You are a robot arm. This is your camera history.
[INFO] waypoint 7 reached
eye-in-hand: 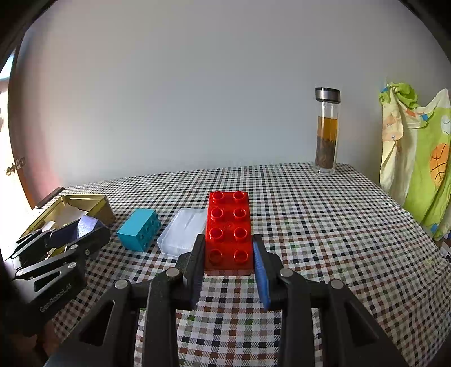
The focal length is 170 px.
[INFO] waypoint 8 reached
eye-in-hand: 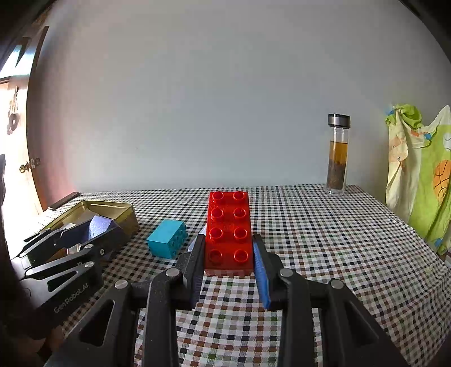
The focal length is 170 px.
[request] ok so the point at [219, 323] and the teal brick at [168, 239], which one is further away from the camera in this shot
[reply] the teal brick at [168, 239]
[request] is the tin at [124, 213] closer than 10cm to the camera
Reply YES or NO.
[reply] NO
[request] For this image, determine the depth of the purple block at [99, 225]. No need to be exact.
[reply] approximately 14cm
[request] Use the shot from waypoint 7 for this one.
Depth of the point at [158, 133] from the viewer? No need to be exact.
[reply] approximately 42cm
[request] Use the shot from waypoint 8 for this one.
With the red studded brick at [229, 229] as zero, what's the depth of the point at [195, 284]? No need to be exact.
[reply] approximately -4cm
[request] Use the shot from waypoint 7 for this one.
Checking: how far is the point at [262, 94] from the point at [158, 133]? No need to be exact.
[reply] approximately 29cm
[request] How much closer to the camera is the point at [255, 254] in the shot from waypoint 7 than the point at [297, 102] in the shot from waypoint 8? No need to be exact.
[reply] 30cm
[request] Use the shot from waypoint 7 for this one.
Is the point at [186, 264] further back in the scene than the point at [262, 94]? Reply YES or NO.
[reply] NO
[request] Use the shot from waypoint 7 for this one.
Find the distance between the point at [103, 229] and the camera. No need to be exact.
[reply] approximately 13cm
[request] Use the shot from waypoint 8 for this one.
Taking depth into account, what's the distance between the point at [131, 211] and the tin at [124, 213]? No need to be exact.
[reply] approximately 2cm
